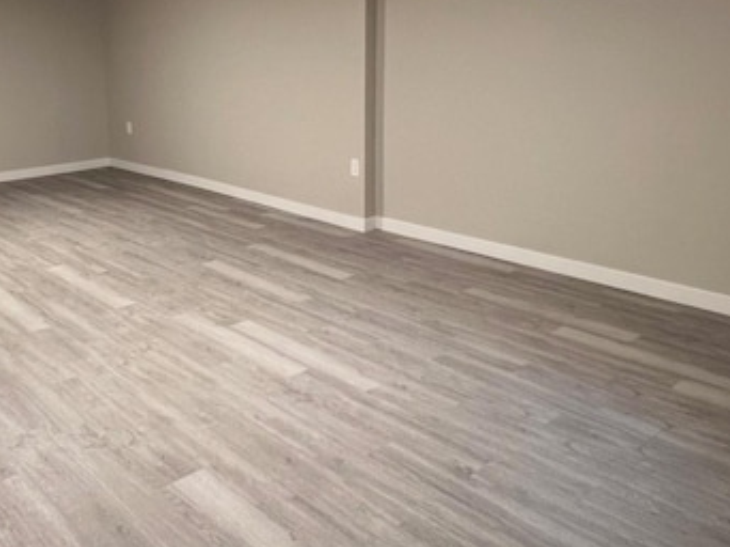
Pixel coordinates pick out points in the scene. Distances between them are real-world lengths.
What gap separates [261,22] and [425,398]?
360 centimetres

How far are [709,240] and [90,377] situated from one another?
3.04m

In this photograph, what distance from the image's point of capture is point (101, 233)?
4766 millimetres

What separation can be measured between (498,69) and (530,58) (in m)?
0.21

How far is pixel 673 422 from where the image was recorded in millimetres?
2675

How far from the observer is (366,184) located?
4.86m

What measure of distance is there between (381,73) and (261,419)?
2894 millimetres

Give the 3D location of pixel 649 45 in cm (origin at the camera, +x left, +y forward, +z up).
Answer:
(-145, 353, 118)

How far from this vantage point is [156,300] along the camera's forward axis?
11.9 feet

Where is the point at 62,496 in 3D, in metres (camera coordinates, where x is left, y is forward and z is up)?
(0.94, 2.09, -0.69)

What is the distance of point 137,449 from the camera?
2.33m

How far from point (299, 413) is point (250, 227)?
8.58 ft

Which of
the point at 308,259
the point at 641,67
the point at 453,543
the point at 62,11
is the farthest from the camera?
the point at 62,11

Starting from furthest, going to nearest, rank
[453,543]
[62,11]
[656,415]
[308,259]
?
[62,11] > [308,259] > [656,415] > [453,543]

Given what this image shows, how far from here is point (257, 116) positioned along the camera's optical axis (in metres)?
5.42

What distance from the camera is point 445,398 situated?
2756mm

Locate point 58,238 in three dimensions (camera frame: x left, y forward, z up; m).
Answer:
(2.23, 4.65, 0.26)

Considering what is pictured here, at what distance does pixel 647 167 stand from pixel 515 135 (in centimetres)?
77

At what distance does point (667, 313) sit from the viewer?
3.65 metres

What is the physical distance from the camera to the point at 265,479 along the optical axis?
2.23m

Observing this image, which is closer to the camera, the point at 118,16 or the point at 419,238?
the point at 419,238

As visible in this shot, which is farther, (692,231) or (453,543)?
(692,231)

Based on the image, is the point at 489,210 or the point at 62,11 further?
the point at 62,11
